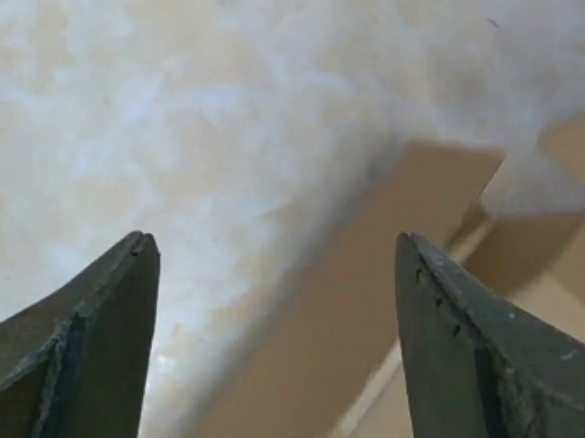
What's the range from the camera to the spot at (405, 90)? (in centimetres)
32.1

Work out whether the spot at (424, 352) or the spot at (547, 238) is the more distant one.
spot at (547, 238)

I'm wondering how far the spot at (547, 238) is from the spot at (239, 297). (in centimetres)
12.9

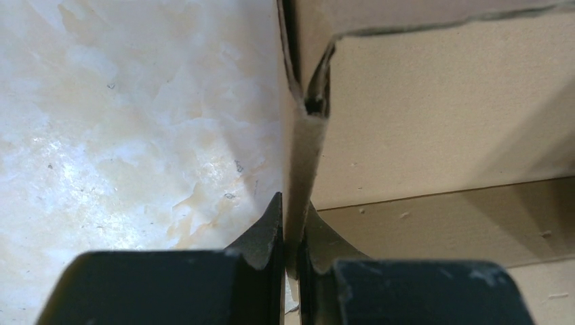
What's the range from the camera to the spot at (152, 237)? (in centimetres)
22.0

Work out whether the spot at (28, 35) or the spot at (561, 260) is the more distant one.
spot at (561, 260)

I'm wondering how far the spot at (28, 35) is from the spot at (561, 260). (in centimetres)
38.2

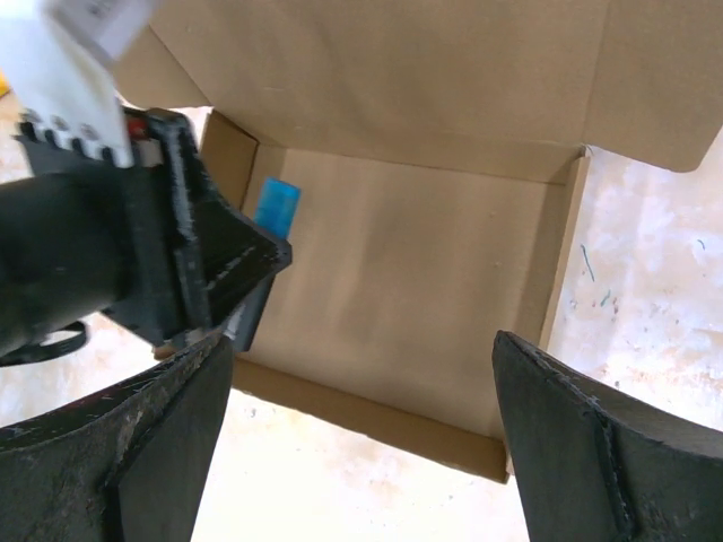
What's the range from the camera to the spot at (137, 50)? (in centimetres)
30.8

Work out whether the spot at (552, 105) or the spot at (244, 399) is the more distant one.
spot at (244, 399)

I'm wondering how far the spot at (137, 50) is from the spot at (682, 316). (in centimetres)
37.7

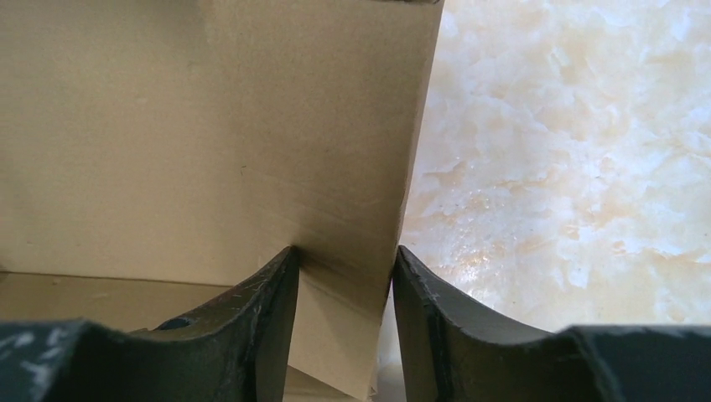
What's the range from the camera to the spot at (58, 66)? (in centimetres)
14.7

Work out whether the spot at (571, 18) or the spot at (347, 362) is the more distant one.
spot at (571, 18)

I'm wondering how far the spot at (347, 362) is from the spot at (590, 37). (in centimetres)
25.5

